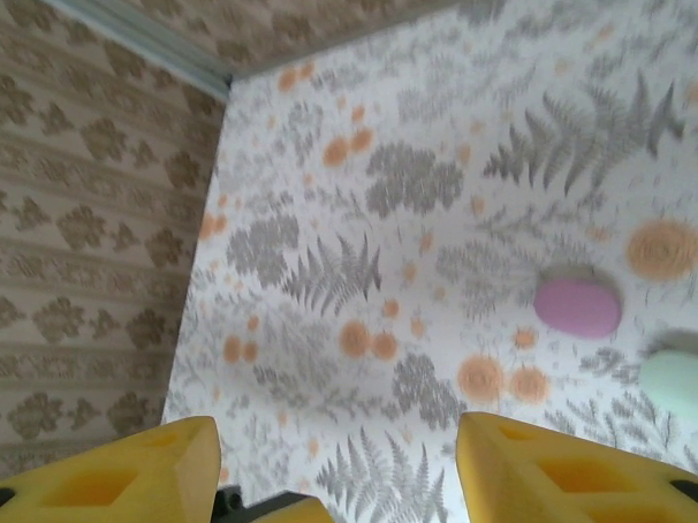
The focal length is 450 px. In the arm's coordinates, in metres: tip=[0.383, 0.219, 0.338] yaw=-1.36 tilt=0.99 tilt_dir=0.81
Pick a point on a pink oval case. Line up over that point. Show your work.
Pink oval case: pixel (578, 307)
Going straight down, the gripper lands at: (623, 413)
Error right in the picture ≈ -0.011 m
Error up in the picture ≈ 0.077 m
Picture right, in the arm's axes = (cos(yaw), sin(yaw)) = (cos(-1.36), sin(-1.36)) = (0.209, -0.978)
Picture up, in the arm's axes = (-sin(yaw), cos(yaw)) = (0.978, 0.209)
Move = error right × picture right + error up × picture up = -0.011 × (0.209, -0.978) + 0.077 × (0.978, 0.209) = (0.073, 0.027) m
Goal = tip + move = (0.383, 0.219) + (0.073, 0.027) = (0.456, 0.246) m
Distance to move = √(0.073² + 0.027²) = 0.078 m
Lined up already (within 0.02 m)? 0.078 ≥ 0.02, so no
